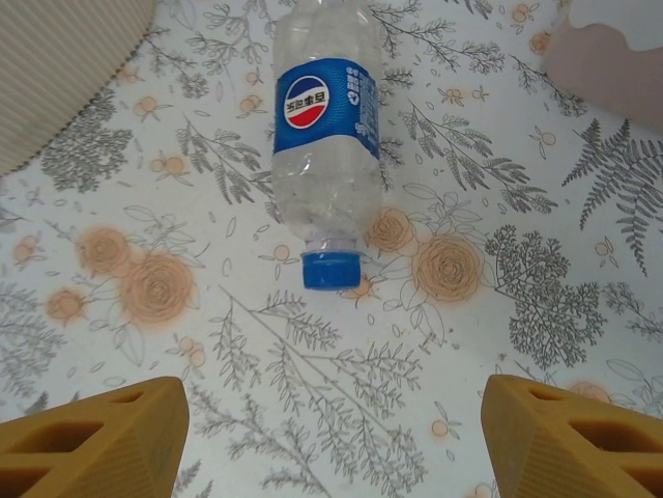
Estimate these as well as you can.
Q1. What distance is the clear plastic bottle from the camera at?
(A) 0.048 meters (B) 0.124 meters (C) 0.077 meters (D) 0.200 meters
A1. (D)

